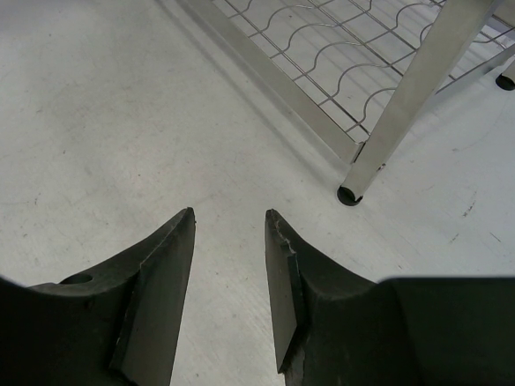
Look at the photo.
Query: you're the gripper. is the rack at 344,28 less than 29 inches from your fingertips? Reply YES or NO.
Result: YES
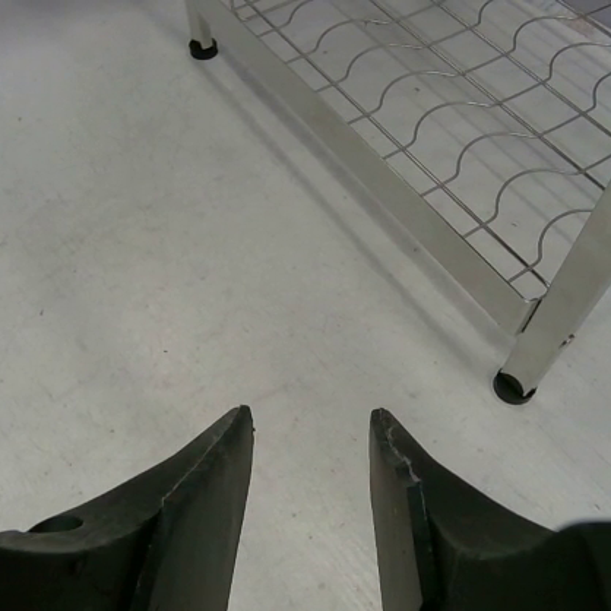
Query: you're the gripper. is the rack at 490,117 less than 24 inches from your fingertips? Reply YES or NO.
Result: YES
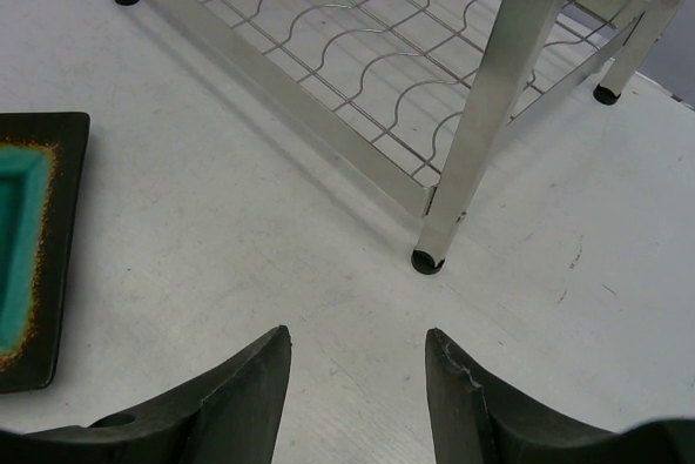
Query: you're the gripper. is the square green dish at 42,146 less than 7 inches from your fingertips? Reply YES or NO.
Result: NO
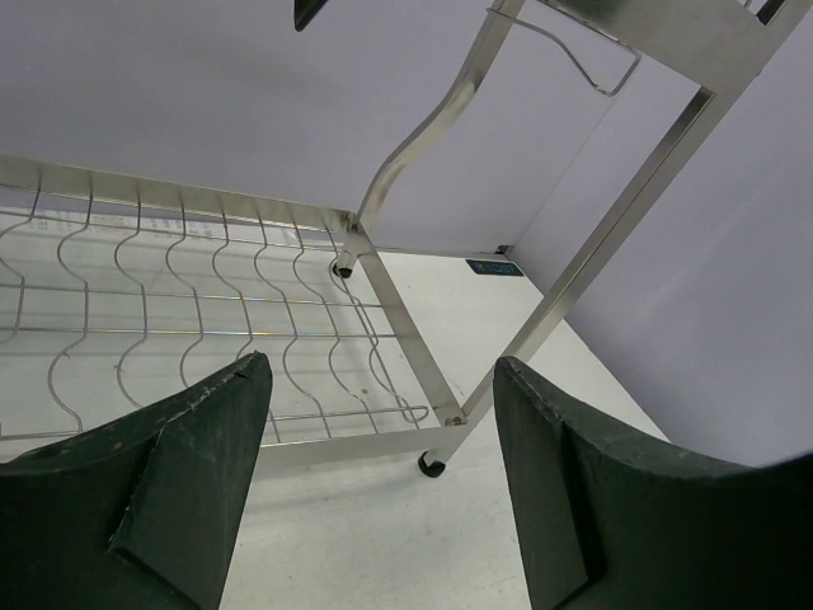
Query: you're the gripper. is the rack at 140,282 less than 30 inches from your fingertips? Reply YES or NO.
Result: YES
